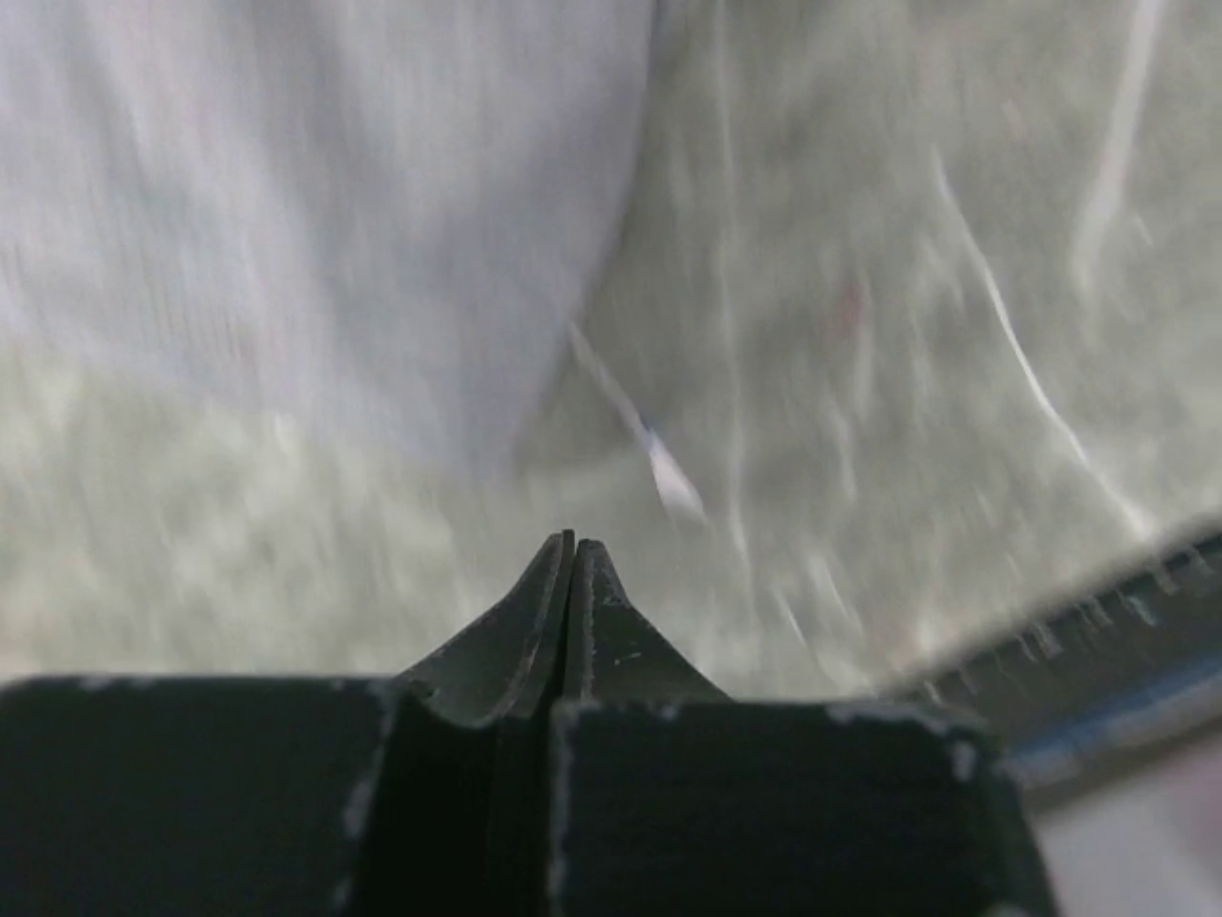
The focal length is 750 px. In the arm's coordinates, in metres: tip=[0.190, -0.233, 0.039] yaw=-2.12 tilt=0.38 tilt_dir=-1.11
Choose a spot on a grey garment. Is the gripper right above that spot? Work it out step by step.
Grey garment: at (333, 214)
Where the gripper would land: (561, 483)
Offset right in the picture: about -0.038 m
Offset up in the picture: about 0.062 m
Picture right, in the arm's axes = (cos(yaw), sin(yaw)) = (cos(-2.12), sin(-2.12)) = (-0.522, -0.853)
Picture up, in the arm's axes = (-sin(yaw), cos(yaw)) = (0.853, -0.522)
Move = offset right * picture right + offset up * picture up = -0.038 * (-0.522, -0.853) + 0.062 * (0.853, -0.522) = (0.073, 0.000) m
New position = tip + move = (0.190, -0.233) + (0.073, 0.000) = (0.263, -0.233) m
Length of the move = sqrt(0.073^2 + 0.000^2) = 0.073 m
Lined up (within 0.02 m)? 0.073 >= 0.02, so no
